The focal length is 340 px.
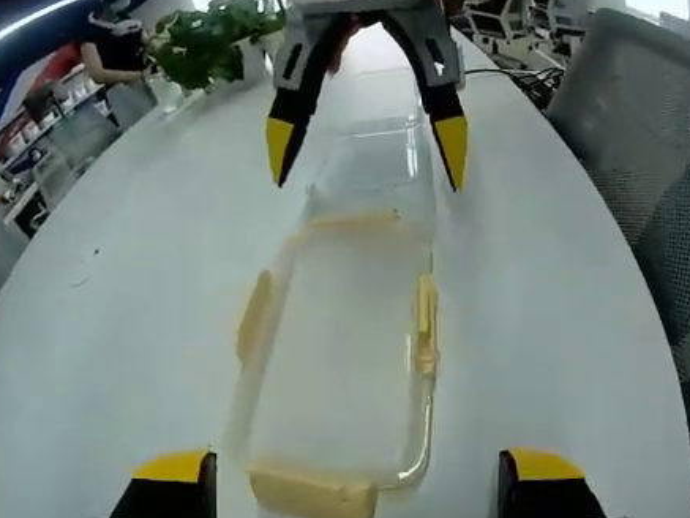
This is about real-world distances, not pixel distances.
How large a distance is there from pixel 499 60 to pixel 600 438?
3.17m

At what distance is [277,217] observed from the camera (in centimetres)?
29.9

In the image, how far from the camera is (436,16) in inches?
6.67

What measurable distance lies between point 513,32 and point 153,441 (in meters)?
3.42

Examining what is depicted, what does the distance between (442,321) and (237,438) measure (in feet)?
0.46

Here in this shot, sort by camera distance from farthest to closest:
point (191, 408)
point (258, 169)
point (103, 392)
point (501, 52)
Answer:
1. point (501, 52)
2. point (258, 169)
3. point (103, 392)
4. point (191, 408)

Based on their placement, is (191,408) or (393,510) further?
(191,408)

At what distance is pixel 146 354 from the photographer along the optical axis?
0.23 meters

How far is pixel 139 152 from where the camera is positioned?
0.67 metres

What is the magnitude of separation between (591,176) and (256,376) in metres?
0.36

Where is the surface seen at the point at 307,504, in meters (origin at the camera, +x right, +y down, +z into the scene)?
(-0.022, 0.120, 0.133)

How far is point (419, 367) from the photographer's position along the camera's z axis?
0.533 feet

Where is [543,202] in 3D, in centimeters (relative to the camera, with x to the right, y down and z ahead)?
(15.6, -4.9, 23.2)

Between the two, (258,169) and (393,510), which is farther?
(258,169)

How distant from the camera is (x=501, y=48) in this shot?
94.53 inches

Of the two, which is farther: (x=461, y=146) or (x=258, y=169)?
(x=258, y=169)

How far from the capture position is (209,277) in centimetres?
27.0

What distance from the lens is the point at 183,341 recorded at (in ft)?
0.75

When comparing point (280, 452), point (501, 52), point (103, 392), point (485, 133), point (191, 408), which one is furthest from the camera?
point (501, 52)

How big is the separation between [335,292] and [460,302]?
0.08 metres

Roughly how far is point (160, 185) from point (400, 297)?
1.420ft

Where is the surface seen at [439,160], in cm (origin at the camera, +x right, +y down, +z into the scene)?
(8.7, -9.5, 29.9)

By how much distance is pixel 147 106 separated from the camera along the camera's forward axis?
3.887 feet
